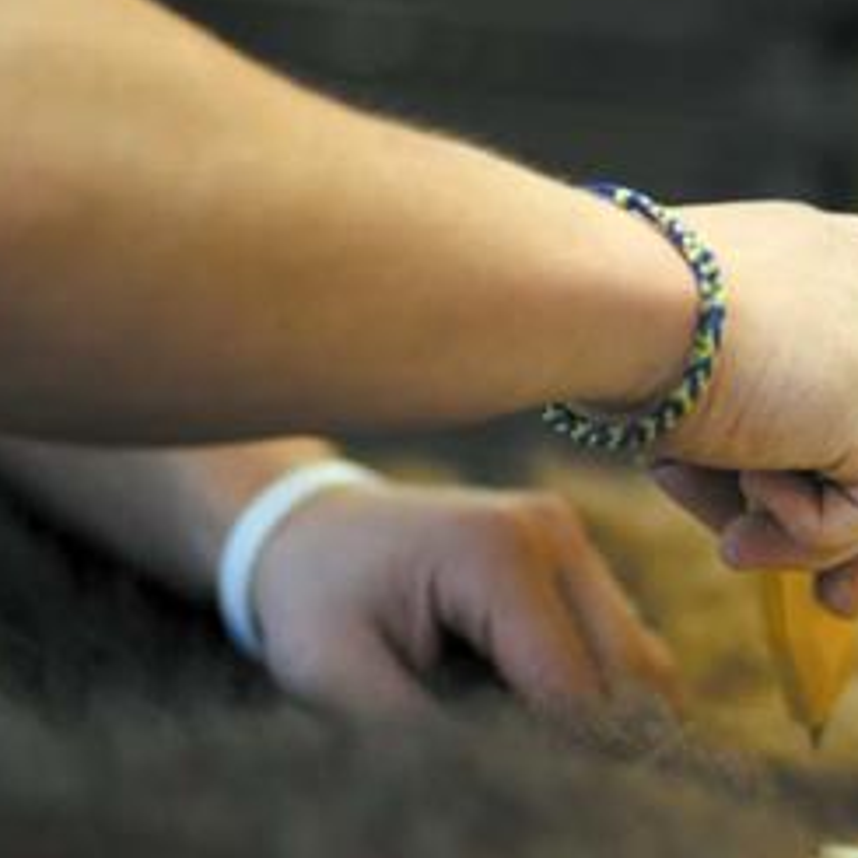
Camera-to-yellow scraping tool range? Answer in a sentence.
The z-distance from the camera to the yellow scraping tool is 968 mm.
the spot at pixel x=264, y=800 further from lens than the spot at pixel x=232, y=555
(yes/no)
no
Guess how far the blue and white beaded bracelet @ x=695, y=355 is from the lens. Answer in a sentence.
Measured from the camera, the blue and white beaded bracelet @ x=695, y=355 is 831 mm away.
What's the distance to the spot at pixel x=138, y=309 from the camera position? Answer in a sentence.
Along the camera's viewing axis, the spot at pixel x=138, y=309 is 744 mm out.
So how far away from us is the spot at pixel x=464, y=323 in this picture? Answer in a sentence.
Measured from the camera, the spot at pixel x=464, y=323 is 783 mm away.
